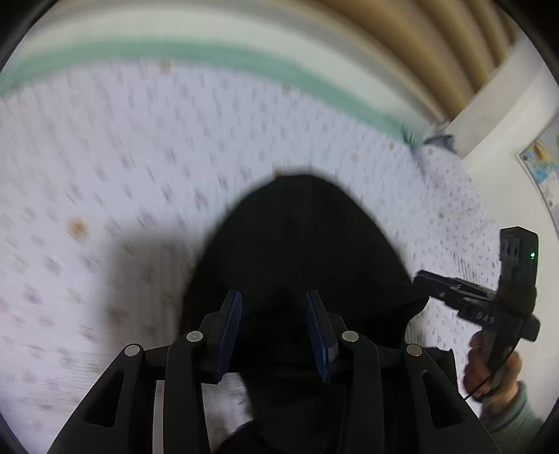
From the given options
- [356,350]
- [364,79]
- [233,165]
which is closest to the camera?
[356,350]

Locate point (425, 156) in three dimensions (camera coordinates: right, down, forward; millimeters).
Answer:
(482, -259, 539)

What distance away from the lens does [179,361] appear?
0.060 meters

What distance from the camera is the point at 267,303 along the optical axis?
0.586 ft

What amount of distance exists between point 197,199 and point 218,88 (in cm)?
22.0

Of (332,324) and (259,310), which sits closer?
(332,324)

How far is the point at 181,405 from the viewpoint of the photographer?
0.137ft

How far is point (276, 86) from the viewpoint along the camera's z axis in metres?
0.363

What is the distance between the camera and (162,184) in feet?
0.628

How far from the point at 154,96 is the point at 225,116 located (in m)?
0.113

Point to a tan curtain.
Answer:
(429, 45)

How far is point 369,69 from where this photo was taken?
0.433 meters

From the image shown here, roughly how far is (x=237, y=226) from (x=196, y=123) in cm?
15.9

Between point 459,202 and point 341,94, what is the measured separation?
0.493 meters

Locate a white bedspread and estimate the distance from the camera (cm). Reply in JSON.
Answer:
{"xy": [139, 167], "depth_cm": 18.4}

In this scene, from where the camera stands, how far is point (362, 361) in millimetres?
61

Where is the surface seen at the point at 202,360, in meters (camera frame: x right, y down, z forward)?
(-0.027, 0.046, 0.066)

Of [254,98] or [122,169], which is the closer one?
[122,169]

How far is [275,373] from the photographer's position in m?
0.148

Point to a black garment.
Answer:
[300, 251]
